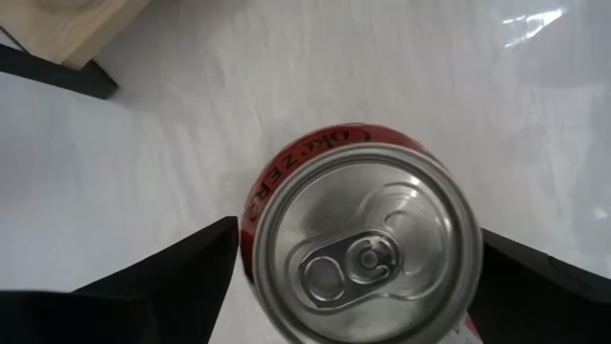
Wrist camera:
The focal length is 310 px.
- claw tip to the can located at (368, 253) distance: 4 cm
